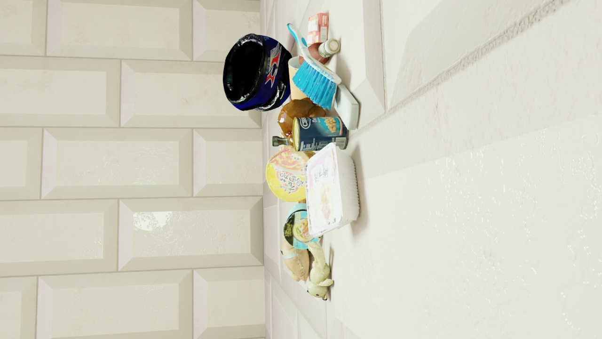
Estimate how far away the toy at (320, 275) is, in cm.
109.5
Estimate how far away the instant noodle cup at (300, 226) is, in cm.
122.9
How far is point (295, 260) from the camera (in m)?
1.34
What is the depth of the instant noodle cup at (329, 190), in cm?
88.9
